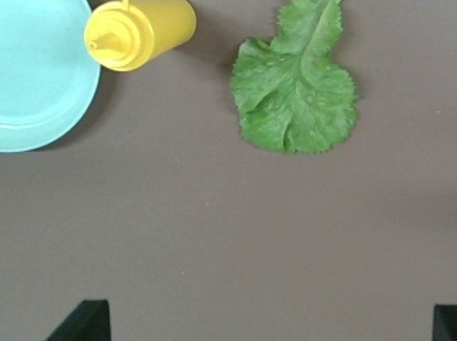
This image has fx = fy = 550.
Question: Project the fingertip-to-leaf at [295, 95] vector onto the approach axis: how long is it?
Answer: About 35.7 cm.

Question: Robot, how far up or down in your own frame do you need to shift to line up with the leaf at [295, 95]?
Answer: Up 3.7 cm.

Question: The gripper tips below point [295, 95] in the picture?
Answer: Yes.

